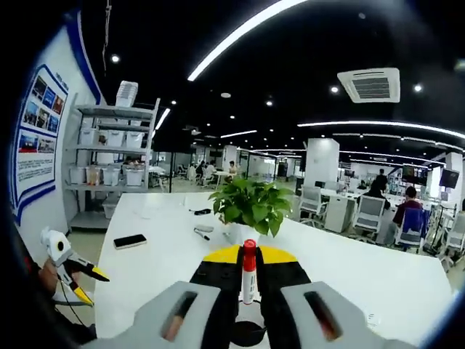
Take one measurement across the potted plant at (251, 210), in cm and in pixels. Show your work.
Real size: about 33.2 cm
Edge pixels: (213, 205), (283, 215)
Size in the image = sqrt((283 - 213)^2 + (215 - 205)^2) = 71 px
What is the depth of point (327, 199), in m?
3.01
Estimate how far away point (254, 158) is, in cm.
527.2
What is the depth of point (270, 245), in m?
0.70
